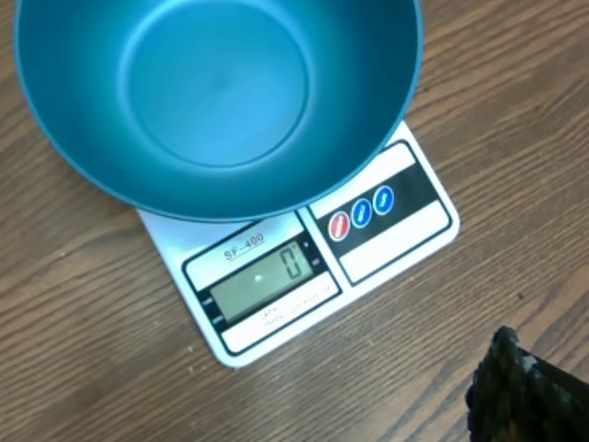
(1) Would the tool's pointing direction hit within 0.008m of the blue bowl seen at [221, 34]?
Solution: No
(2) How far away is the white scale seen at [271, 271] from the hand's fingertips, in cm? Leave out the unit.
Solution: 18.2
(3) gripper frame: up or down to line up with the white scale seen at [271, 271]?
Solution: down
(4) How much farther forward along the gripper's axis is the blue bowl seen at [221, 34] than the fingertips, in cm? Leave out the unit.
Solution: 22.6
